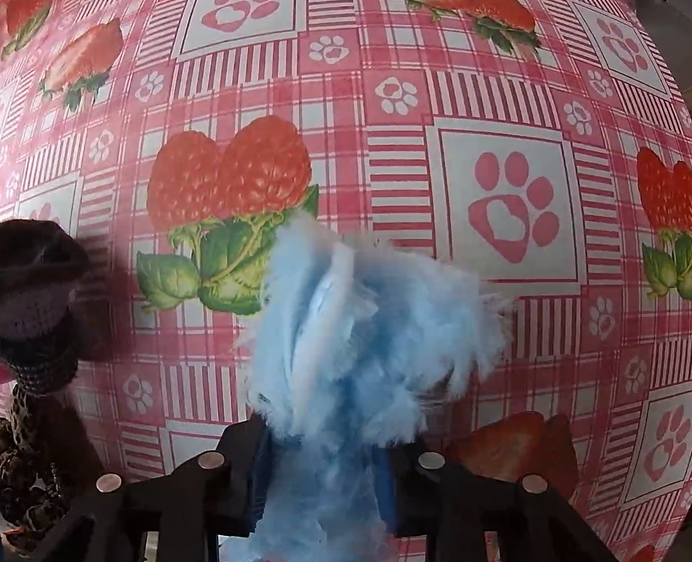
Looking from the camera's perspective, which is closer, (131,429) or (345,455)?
(345,455)

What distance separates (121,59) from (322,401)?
0.710 feet

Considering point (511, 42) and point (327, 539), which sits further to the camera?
point (511, 42)

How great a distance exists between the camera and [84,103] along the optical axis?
0.141m

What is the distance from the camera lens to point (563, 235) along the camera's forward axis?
125mm

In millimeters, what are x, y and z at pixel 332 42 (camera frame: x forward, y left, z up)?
(133, 4, 113)

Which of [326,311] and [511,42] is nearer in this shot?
[326,311]

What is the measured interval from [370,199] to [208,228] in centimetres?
6.7

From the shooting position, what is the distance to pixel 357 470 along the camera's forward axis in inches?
3.43

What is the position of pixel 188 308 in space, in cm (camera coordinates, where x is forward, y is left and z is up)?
(13.0, 6.4, -1.1)

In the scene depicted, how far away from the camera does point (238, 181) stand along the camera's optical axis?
13.3 cm

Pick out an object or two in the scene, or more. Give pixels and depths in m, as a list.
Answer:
- fluffy blue cloth [352, 328]: 0.089 m

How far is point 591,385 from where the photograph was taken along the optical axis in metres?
0.123

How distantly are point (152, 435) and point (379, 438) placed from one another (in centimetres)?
10.9

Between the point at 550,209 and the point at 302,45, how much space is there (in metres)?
0.133

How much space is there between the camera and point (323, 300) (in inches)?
3.53

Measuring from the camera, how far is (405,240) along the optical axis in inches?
5.03

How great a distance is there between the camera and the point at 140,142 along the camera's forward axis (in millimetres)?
137
